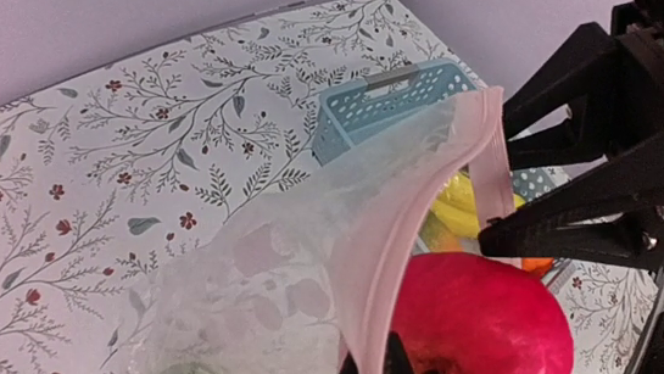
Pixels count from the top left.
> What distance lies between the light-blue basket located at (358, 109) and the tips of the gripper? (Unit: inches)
Roughly 14.9 inches
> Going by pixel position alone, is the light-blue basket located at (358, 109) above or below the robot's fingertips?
Above
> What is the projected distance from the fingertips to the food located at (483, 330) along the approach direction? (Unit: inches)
Roughly 0.4 inches
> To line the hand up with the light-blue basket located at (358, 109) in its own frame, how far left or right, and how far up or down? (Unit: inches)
Left: 0.8 inches, then down: 3.3 inches
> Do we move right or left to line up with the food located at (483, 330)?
Right
